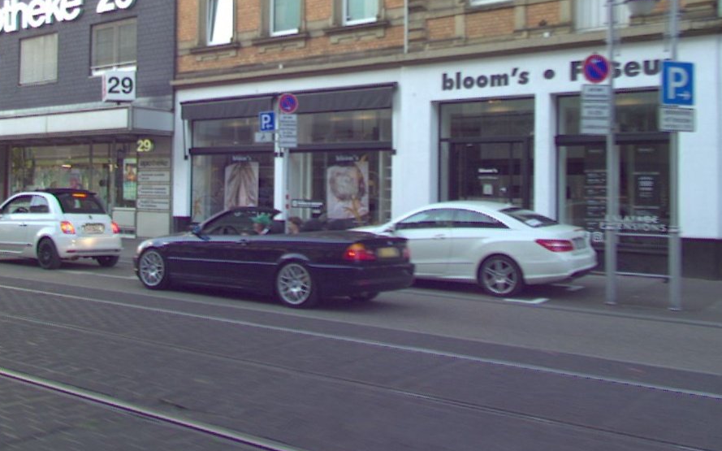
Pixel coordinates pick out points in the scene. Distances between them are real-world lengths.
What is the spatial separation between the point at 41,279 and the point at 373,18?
9724 millimetres

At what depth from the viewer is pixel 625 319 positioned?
10.9m

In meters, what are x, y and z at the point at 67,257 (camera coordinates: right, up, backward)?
(-5.44, -0.59, -14.54)

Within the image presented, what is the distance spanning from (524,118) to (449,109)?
229cm

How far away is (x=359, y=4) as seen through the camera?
19.1m

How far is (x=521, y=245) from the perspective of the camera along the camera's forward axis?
12.6m

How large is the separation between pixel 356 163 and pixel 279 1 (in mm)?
4683

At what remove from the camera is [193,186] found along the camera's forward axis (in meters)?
22.3

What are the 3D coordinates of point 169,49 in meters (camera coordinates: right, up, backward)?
(-5.40, 4.83, -22.13)

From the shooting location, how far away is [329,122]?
2060 centimetres

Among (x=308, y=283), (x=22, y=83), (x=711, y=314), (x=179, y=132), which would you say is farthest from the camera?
(x=22, y=83)

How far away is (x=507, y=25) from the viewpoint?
657 inches

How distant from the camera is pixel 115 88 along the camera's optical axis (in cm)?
2160

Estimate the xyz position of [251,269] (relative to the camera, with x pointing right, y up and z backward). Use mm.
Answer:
(-1478, -566, -10795)

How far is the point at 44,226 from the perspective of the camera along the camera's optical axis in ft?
48.5

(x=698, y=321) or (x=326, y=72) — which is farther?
(x=326, y=72)

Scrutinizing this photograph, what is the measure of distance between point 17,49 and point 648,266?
69.4 feet

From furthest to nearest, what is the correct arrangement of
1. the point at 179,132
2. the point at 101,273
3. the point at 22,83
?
1. the point at 22,83
2. the point at 179,132
3. the point at 101,273

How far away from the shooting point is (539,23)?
1631 centimetres

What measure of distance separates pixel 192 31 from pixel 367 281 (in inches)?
548

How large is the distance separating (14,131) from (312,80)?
10.4 m

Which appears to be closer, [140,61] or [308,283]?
[308,283]

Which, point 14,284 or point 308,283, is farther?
point 14,284
